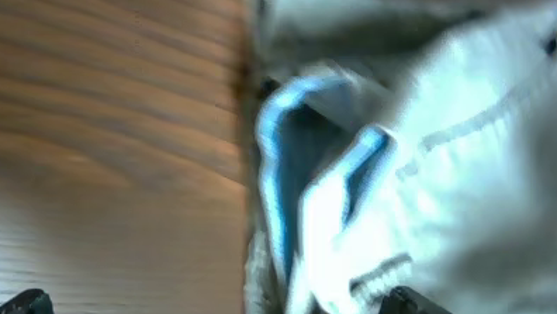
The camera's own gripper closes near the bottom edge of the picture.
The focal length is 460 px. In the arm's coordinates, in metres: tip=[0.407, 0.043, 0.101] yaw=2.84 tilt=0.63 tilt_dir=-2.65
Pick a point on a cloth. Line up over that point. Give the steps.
Cloth: pixel (442, 228)
Spot straight below the gripper: (97, 223)
Offset right in the image ≈ 0.179 m
Offset up in the image ≈ -0.010 m
Image right, in the arm's axes = (cos(yaw), sin(yaw)) = (cos(2.84), sin(2.84)) = (-0.955, 0.297)
Image up, in the arm's axes = (-sin(yaw), cos(yaw)) = (-0.297, -0.955)
Move = offset right × image right + offset up × image up = 0.179 × (-0.955, 0.297) + (-0.010) × (-0.297, -0.955) = (-0.168, 0.063) m
Target = tip + move = (0.407, 0.043) + (-0.168, 0.063) = (0.239, 0.106) m
Length of the move = √((-0.168)² + 0.063²) = 0.179 m
Lined up already (within 0.02 m)? 0.179 ≥ 0.02, so no
